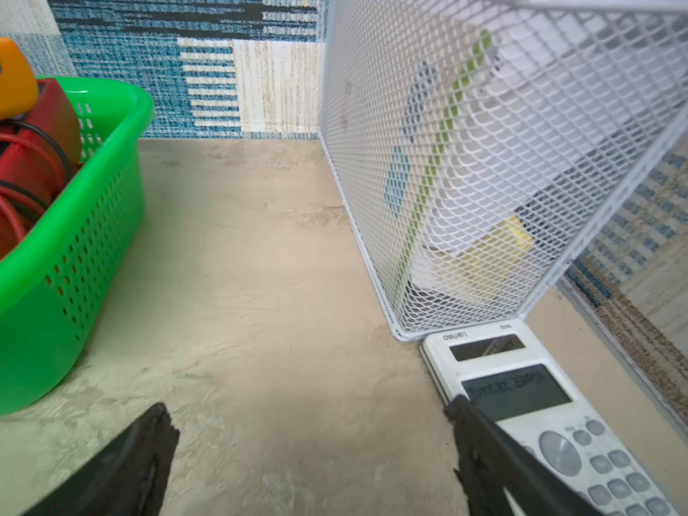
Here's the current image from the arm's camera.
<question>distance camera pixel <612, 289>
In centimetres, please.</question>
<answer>30.0 cm.</answer>
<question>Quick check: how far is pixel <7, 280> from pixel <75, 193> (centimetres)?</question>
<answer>5.0 cm.</answer>
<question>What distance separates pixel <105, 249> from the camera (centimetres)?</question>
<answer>18.3 cm.</answer>
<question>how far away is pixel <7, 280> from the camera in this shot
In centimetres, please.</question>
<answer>9.2 cm.</answer>
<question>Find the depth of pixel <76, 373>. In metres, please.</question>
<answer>0.162 m.</answer>
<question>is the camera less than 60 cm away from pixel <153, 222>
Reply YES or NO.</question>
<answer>YES.</answer>
